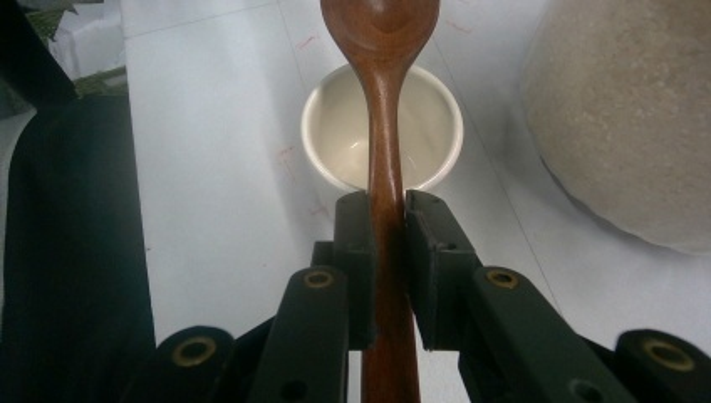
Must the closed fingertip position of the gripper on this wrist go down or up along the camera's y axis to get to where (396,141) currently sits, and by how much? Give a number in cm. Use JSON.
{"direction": "up", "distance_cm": 2.3}

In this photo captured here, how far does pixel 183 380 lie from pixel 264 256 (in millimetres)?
147

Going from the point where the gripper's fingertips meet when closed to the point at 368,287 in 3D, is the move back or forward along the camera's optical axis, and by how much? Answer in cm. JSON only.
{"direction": "back", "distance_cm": 3.9}

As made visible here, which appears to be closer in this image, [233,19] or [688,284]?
[688,284]

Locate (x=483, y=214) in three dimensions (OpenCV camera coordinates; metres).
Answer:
(0.072, 0.007, 0.203)

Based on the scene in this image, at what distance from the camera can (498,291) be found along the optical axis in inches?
2.58

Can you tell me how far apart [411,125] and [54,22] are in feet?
4.03

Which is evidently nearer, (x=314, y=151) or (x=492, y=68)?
(x=314, y=151)

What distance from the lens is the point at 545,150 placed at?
0.19m

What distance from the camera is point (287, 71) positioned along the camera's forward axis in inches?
9.23

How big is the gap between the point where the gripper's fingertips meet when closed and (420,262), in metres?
0.03

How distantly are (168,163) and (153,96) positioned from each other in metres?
0.05

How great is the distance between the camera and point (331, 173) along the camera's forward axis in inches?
5.38

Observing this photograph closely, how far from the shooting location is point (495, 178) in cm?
21.0

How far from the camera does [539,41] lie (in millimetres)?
185

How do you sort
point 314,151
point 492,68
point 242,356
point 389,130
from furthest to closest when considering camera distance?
point 492,68 → point 314,151 → point 389,130 → point 242,356

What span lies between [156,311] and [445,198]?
165 millimetres

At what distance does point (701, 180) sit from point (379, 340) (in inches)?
4.99

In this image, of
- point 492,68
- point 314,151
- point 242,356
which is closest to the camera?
point 242,356

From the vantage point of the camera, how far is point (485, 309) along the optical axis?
6.3cm

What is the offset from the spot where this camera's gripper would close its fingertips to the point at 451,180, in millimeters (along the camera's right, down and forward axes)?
(47, -18, 97)

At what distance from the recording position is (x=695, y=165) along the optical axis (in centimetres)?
12.3

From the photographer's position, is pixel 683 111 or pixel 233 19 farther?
pixel 233 19

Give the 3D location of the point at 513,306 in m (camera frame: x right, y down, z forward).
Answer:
(0.027, 0.018, 0.061)

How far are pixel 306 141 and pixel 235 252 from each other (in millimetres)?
88

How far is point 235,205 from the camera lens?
20.6 centimetres

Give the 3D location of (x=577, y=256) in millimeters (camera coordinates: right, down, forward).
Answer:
(120, 30, 195)
